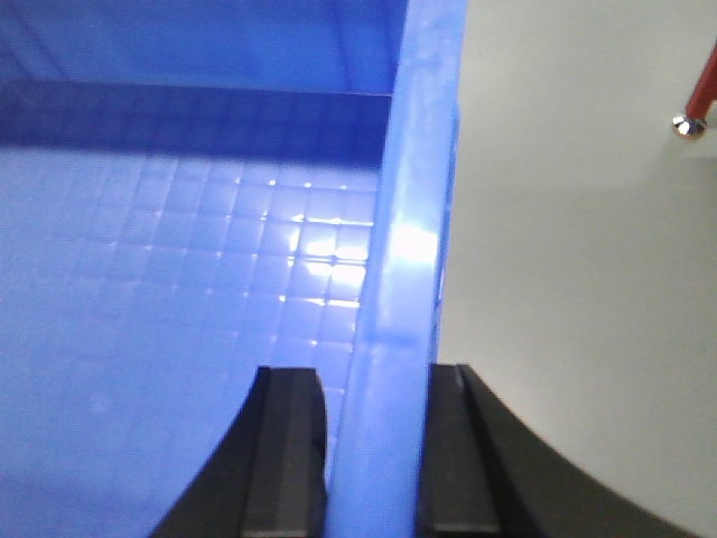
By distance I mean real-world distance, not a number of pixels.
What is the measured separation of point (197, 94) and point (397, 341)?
292 millimetres

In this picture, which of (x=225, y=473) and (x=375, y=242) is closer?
(x=225, y=473)

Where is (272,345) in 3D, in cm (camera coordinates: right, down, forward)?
(-4.3, 4.8, 27.6)

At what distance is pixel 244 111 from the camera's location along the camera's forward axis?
0.349m

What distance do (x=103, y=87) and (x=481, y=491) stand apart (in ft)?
1.227

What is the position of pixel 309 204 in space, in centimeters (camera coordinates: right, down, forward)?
(-2.8, -2.5, 31.6)

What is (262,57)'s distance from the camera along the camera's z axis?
0.330 meters

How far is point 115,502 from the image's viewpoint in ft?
0.843

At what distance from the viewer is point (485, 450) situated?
8.6 cm

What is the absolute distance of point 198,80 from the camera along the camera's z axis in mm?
357

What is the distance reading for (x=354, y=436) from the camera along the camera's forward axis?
10.9 centimetres

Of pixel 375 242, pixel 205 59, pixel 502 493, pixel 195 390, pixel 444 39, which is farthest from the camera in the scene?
pixel 205 59

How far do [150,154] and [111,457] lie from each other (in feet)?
0.572

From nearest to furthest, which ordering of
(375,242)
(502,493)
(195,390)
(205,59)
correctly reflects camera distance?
(502,493) < (375,242) < (195,390) < (205,59)

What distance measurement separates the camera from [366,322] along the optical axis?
132 millimetres

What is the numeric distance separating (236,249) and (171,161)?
0.268ft

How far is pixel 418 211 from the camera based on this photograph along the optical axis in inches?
5.93

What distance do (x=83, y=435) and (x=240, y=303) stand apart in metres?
0.094

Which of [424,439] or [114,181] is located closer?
[424,439]

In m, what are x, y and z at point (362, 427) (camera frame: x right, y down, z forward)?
(0.001, 0.035, 0.108)

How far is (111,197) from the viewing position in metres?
0.330

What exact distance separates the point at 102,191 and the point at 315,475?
0.298m

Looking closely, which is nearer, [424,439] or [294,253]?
[424,439]
